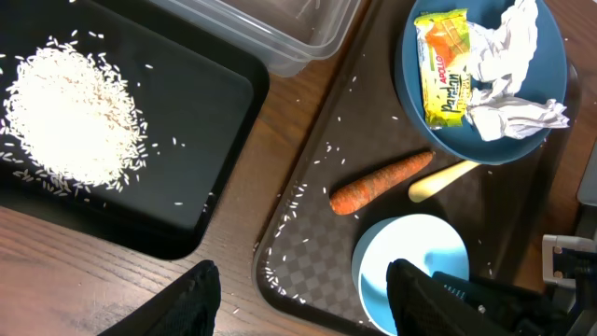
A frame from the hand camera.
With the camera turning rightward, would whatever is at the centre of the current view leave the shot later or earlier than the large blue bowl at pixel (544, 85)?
earlier
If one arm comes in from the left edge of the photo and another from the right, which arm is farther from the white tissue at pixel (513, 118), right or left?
left
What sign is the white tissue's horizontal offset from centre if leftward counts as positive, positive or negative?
negative
